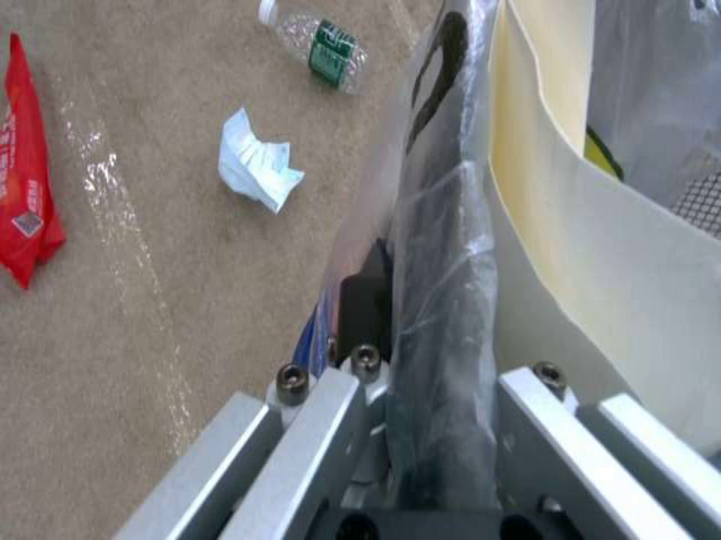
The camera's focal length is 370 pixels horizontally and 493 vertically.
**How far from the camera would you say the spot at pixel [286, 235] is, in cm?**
Its depth is about 50.3 cm.

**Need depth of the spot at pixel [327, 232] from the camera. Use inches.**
The depth is 20.5 in.

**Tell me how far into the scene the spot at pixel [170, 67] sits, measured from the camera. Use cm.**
Roughly 53.1 cm.

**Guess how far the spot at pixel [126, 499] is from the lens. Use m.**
0.365 m or so.

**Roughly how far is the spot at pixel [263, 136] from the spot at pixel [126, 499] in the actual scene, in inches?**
About 14.9 in.

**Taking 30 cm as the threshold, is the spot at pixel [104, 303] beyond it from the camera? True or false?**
True

